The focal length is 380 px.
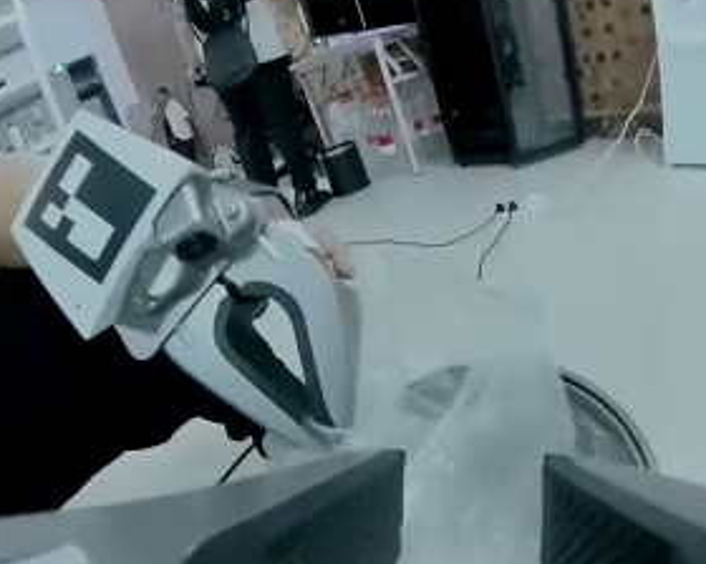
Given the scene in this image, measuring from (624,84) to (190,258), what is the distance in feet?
5.893

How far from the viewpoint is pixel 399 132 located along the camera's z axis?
1861mm

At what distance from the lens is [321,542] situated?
0.081 m

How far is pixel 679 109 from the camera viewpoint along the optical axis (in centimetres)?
84.4

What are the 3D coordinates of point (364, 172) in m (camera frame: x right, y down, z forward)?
(0.046, -0.594, 2.052)

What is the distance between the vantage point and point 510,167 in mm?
1512

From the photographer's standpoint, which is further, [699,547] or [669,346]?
[669,346]

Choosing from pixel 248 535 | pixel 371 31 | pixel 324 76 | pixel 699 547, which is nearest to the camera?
pixel 699 547

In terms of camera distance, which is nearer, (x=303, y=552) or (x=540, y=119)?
(x=303, y=552)

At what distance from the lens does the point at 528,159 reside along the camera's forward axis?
4.830 ft

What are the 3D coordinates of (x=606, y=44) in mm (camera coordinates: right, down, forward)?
(996, -1031, 1184)

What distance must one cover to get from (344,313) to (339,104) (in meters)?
2.148

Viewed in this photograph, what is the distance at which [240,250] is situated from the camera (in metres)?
0.194

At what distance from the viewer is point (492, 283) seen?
0.888m

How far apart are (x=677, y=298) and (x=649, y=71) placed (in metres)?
1.199

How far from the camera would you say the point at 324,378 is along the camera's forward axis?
0.612ft

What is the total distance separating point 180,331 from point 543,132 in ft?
5.510

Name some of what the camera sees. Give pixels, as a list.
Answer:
- white water dispenser (689, 21)
